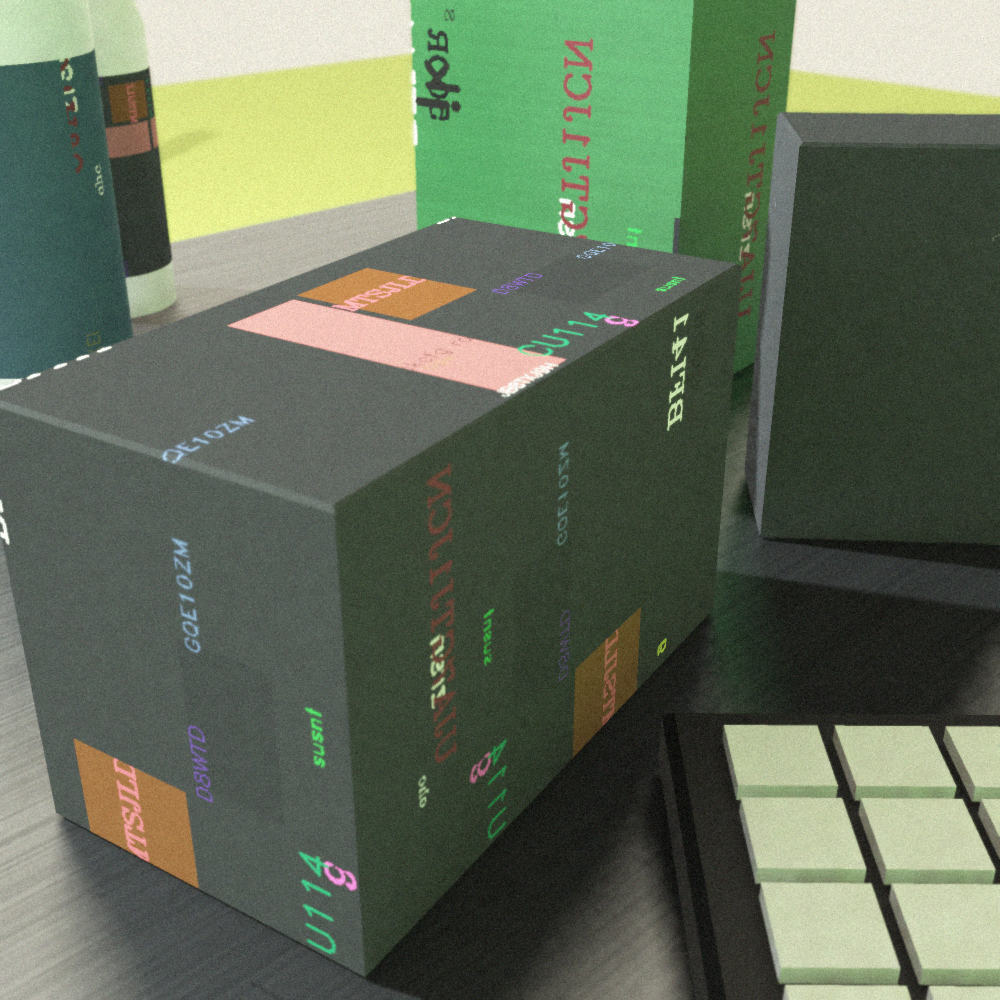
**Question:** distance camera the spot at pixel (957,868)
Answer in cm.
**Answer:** 19.1

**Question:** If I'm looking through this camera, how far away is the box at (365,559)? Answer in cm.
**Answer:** 16.6

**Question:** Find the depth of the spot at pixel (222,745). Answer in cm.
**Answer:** 19.1

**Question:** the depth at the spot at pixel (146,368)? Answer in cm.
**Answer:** 20.1

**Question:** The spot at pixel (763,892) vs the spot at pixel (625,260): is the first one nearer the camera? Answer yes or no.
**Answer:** Yes

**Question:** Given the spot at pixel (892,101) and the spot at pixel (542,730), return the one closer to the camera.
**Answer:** spot at pixel (542,730)

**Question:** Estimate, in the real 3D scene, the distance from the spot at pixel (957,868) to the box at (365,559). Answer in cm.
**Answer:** 10.0

